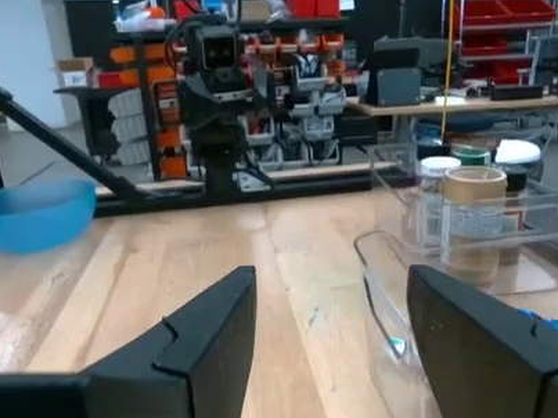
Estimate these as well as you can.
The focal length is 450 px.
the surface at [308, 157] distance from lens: 241.6 cm
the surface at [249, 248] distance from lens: 58.6 cm
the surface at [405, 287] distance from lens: 47.0 cm
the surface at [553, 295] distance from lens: 43.3 cm
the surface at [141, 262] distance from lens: 56.4 cm
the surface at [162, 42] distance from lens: 248.3 cm
